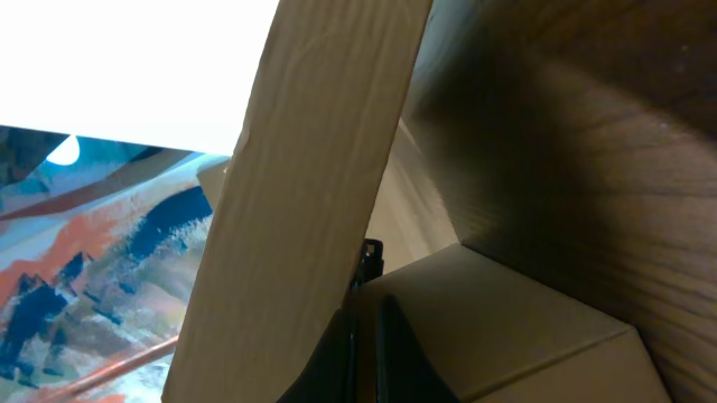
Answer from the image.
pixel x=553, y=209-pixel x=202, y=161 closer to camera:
Pixel x=553, y=209.
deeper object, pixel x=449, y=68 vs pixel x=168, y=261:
Pixel x=168, y=261.
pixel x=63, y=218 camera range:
108.5 centimetres.
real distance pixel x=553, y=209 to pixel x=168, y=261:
119.2 centimetres.
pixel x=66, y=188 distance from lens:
107.6 centimetres.
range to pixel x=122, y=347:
112.5 centimetres.
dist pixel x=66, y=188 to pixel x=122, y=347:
51.7 centimetres.
